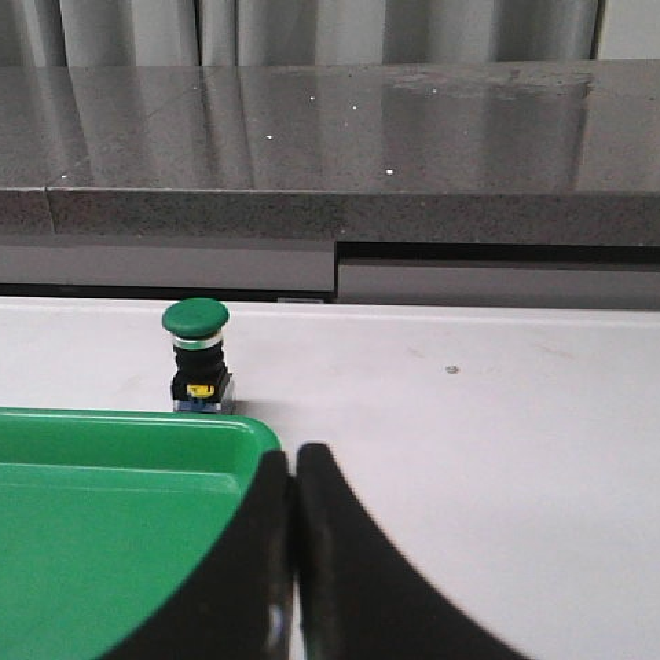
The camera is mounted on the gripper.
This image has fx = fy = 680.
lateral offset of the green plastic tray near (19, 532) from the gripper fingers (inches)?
Left by 5.5 in.
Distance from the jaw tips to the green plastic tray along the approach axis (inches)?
7.3 in.
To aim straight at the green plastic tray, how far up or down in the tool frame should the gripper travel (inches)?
Down by 6.0 in.
